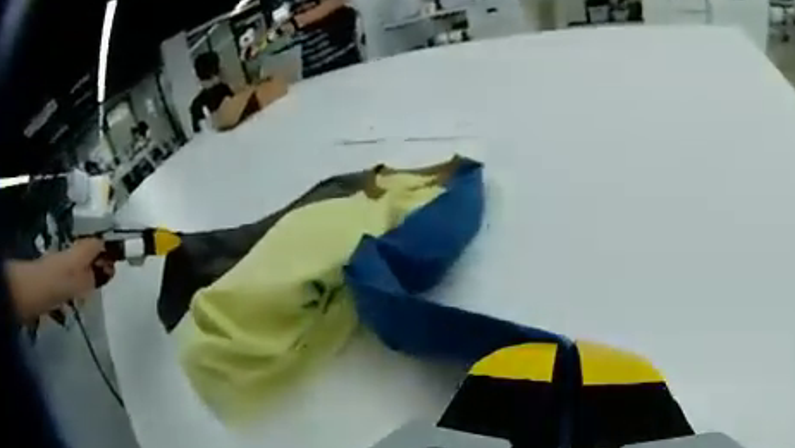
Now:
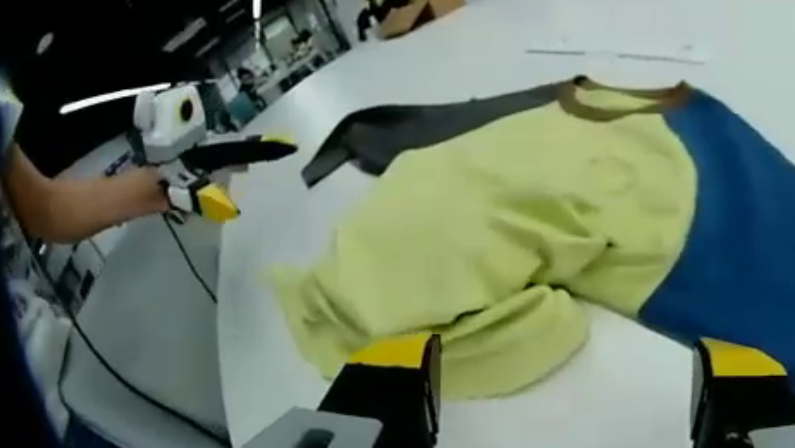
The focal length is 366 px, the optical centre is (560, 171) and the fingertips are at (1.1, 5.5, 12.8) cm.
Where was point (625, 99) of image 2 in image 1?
[411, 179]
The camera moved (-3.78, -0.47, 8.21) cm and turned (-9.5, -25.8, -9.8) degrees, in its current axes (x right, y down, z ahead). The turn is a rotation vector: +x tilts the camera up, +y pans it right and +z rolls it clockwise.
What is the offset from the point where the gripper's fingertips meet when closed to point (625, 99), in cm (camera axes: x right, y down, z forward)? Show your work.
Match in image 1: (411, 179)
Lens distortion: too large to triangulate
Depth ~ 32.0 cm
Right of the camera ~ 5.8 cm
Down from the camera ~ -6.5 cm
From the fingertips = (right, down, depth) - fingertips = (5.8, -6.5, 32.0) - (1.1, 5.5, 12.8) = (4.7, -12.0, 19.2) cm
Would closing now pinch that exact spot? no
